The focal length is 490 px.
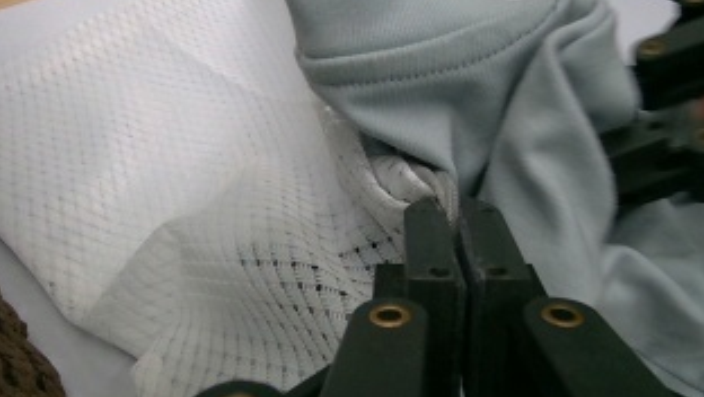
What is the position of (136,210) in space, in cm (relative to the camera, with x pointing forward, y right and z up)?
(23.1, -9.7, -0.6)

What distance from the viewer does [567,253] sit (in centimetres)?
10.1

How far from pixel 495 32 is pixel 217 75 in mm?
217

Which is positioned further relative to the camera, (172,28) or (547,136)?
(172,28)

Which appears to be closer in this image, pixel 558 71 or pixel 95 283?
pixel 558 71

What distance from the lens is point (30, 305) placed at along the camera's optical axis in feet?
0.659

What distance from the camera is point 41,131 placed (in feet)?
0.862

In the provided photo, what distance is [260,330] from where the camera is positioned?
15.8 centimetres

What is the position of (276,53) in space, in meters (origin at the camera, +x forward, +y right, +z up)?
(0.308, -0.045, 0.089)

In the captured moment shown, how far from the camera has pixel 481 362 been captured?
0.242 feet

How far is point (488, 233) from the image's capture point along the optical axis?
86 mm

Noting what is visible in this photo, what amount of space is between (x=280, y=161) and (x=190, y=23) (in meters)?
0.142

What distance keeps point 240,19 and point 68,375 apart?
23.5 centimetres

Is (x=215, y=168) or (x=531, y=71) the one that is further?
(x=215, y=168)

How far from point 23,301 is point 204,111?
0.404ft

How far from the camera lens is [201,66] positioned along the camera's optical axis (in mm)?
300

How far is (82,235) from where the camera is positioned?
0.222 m

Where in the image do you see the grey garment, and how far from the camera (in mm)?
(461,75), 111 mm
